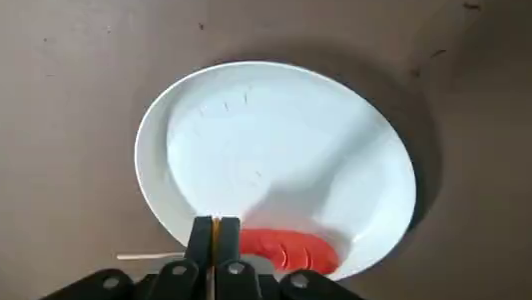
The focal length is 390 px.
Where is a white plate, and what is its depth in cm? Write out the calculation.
Pixel: (272, 145)
Edge pixels: (139, 132), (416, 196)
Size in pixels = sqrt((416 - 139)**2 + (196 - 132)**2) = 284 px
Real size ~ 17.9 cm
Depth = focal length * real size / size in pixels = 390 * 17.9 / 284 = 24.6 cm
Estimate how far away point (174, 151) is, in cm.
27.8
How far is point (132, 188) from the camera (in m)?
0.31
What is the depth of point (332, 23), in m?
0.21
